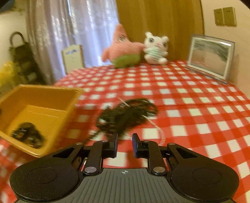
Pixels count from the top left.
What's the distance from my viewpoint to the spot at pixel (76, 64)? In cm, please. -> 146.0
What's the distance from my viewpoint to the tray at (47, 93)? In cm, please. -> 29.2
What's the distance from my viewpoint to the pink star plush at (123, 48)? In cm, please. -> 51.4
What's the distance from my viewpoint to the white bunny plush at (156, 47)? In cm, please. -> 51.0
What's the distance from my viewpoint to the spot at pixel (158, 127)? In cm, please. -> 22.0
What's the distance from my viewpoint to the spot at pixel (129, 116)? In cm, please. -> 22.2
